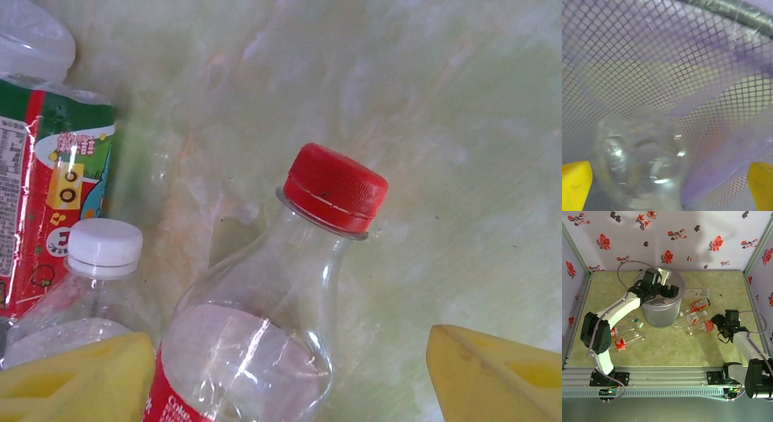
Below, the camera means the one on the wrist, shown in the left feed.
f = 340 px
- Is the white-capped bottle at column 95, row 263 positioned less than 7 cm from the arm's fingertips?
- no
